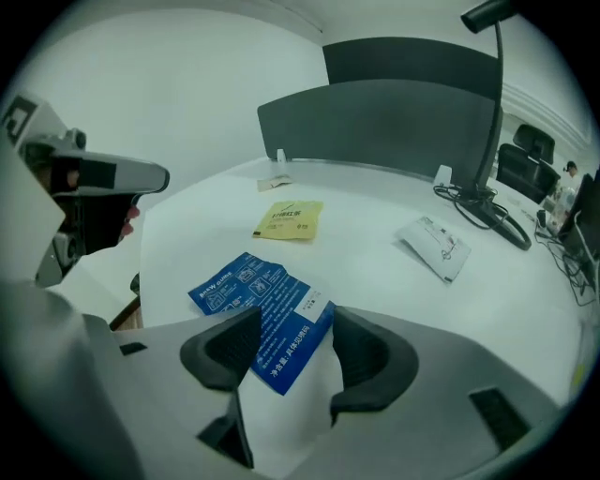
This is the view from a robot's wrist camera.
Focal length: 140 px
In this picture, how far from the camera is point [392, 232]? Tell me briefly.
Point [392, 232] has a depth from the camera of 16.9 cm.
Could you estimate how far point [295, 187] is from the camera? Tell me briefly.
The z-distance from the camera to point [295, 187] is 32.4 cm.
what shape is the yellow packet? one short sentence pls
It's flat and roughly rectangular.
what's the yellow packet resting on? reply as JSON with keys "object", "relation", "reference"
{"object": "yellow packet", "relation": "on", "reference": "white table"}
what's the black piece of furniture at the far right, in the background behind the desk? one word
chair
